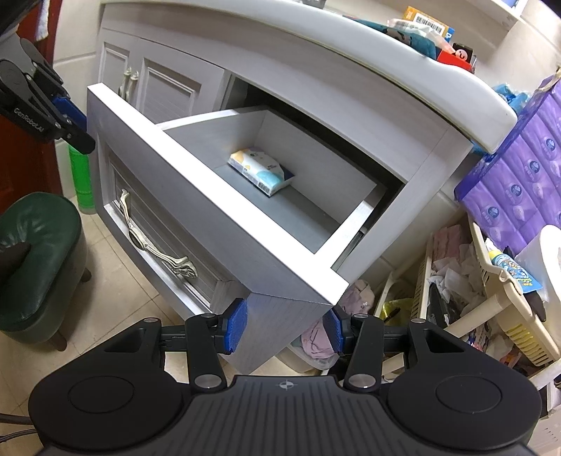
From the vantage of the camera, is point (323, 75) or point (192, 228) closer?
point (192, 228)

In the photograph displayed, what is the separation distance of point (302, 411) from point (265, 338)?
0.109m

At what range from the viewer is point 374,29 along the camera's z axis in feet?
0.632

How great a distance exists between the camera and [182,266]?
6.75 inches

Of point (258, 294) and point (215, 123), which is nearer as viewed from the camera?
point (258, 294)

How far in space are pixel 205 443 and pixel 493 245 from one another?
54.3 centimetres

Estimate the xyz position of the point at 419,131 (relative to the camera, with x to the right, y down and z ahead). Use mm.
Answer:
(139, -115, 228)

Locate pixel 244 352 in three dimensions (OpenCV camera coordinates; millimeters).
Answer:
(-31, 82, 179)

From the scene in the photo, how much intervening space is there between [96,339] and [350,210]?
73.4cm

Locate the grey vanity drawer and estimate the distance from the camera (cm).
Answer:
[210, 196], 11.8 cm

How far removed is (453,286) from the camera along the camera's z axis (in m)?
0.449

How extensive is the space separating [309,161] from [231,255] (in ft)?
1.063

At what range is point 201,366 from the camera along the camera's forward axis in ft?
0.200

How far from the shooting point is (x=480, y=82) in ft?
0.517

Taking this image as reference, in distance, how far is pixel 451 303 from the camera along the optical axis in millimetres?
430

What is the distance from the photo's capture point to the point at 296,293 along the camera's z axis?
11.6 centimetres

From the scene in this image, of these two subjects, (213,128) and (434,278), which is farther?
(434,278)

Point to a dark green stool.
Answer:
[39,267]

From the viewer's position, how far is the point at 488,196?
14.68 inches
